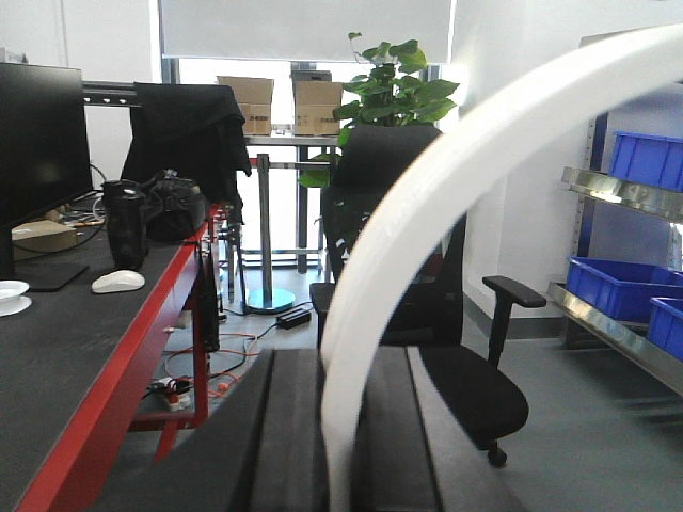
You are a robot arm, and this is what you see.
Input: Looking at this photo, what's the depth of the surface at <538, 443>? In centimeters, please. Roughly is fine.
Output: Around 177 cm
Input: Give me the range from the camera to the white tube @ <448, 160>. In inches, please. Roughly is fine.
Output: Around 3 in
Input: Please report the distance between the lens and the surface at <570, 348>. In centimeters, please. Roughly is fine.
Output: Around 237 cm
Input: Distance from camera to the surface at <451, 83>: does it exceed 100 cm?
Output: Yep
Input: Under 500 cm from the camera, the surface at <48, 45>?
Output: Yep
